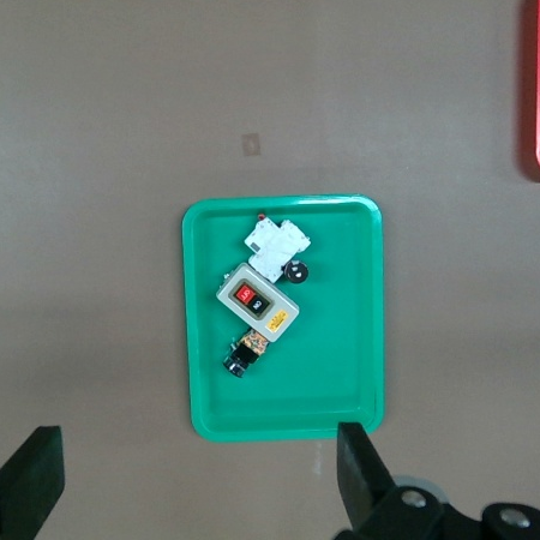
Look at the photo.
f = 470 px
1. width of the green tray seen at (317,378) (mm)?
The green tray seen at (317,378) measures 260 millimetres across.
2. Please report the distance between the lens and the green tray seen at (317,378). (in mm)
The distance from the camera to the green tray seen at (317,378) is 656 millimetres.
